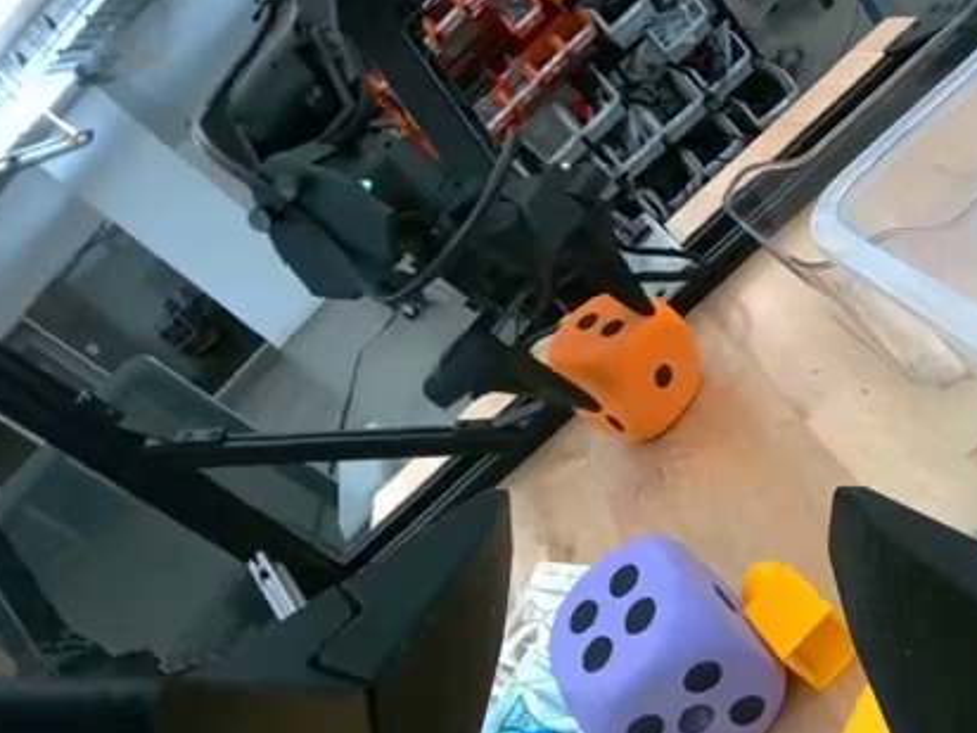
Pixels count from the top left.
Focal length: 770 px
Distance from the claw tips to the purple die is estimated at 224 mm.
